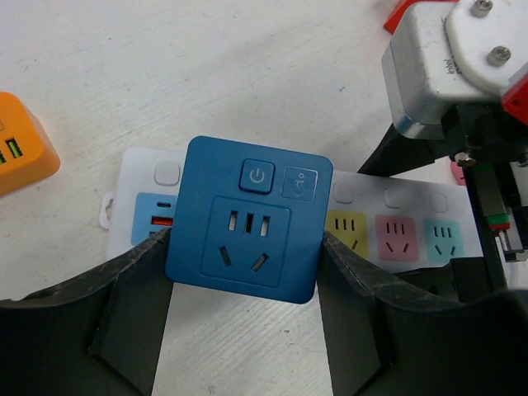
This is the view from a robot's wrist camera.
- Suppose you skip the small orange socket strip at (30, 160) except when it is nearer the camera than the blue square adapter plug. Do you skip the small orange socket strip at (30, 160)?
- yes
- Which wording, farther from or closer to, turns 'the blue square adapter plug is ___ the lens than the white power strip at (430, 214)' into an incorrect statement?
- farther from
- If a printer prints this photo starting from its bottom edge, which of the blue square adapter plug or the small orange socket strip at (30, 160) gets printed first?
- the blue square adapter plug
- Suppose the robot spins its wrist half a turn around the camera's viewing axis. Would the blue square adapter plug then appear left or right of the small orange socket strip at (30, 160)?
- left
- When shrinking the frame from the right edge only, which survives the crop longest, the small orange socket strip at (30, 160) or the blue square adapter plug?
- the small orange socket strip
